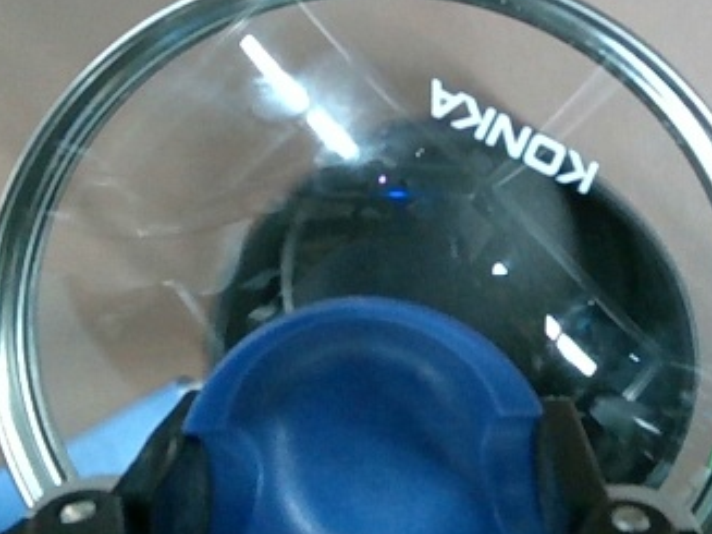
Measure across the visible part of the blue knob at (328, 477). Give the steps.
Actual size ≈ 5.1 cm
Edge pixels: (212, 484), (534, 467)
Size in pixels = √((534 - 212)² + (484 - 467)²) = 322 px
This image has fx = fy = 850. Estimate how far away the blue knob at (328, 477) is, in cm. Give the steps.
Distance = focal length · actual size / size in pixels = 850 · 5.1 / 322 = 13.5 cm
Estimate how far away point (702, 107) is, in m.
0.172
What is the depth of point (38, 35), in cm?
35.3
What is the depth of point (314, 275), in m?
0.210
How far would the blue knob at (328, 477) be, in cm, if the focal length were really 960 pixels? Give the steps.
Distance = focal length · actual size / size in pixels = 960 · 5.1 / 322 = 15.2 cm
